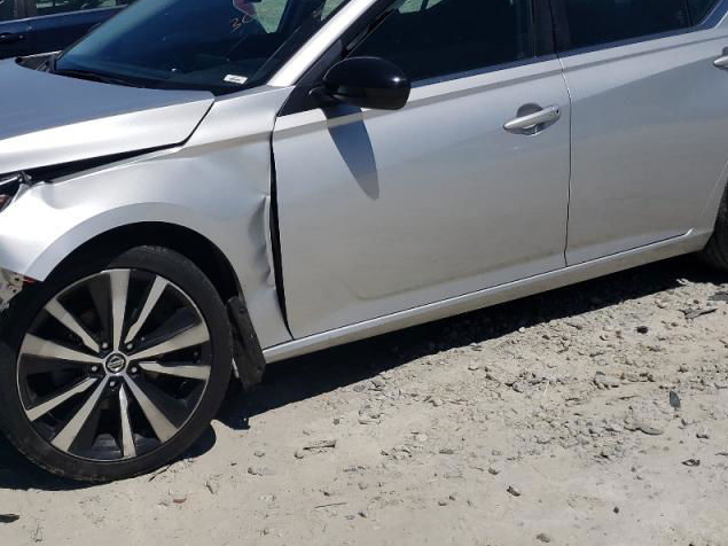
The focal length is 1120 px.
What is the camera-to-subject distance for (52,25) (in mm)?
9212

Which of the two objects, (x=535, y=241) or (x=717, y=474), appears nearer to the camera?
(x=717, y=474)

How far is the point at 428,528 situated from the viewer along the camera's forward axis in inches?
141

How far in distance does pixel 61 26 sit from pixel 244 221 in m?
6.15

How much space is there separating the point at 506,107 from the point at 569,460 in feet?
4.42

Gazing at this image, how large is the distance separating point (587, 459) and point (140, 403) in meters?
1.54

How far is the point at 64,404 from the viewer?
11.9ft

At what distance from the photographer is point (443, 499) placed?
3738 millimetres

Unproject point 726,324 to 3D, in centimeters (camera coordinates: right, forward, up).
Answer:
(158, 516, -22)

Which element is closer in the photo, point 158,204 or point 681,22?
point 158,204

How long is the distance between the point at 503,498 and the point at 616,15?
2254 millimetres

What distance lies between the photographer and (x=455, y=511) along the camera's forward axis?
3669mm

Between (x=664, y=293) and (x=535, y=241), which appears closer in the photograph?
(x=535, y=241)

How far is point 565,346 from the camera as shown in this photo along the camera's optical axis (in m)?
4.94

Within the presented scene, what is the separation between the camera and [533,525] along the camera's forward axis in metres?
3.58

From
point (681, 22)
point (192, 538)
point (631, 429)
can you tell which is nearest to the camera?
point (192, 538)

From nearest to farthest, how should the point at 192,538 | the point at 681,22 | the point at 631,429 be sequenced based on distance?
the point at 192,538, the point at 631,429, the point at 681,22

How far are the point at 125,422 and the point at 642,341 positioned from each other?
236 cm

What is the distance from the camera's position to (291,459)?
4.00 meters

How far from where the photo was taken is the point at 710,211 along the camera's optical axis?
5.24 meters

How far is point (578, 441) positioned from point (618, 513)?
505 mm

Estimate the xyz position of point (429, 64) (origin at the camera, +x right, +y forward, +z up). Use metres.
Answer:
(0.25, 4.30, 0.80)

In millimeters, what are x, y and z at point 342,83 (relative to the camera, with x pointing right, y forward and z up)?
(-76, 3883, 660)
